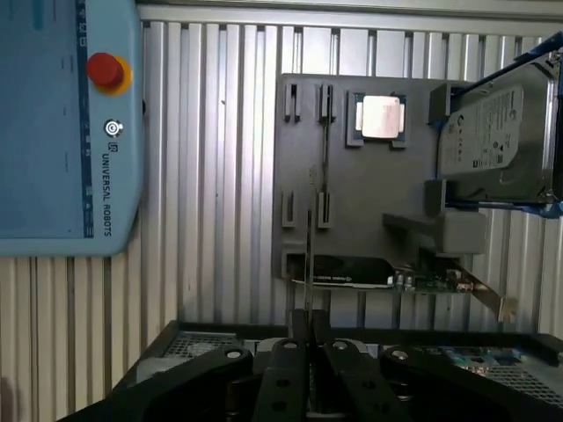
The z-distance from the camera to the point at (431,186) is 355 millimeters.
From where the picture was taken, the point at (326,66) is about 369 millimeters away.
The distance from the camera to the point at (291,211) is 356 millimeters.
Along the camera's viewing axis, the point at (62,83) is 326 millimeters out.
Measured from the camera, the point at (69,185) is 333 millimeters away.
